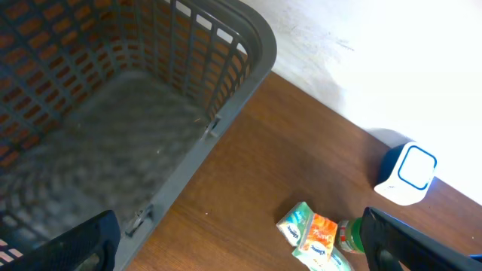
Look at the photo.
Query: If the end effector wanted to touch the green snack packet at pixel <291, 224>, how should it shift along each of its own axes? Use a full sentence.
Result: The hand-frame displacement from the fingertips to the green snack packet at pixel <291, 224> is 3.8 in to the right, 11.4 in down and 11.0 in forward.
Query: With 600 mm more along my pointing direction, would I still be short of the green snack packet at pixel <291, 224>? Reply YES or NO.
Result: NO
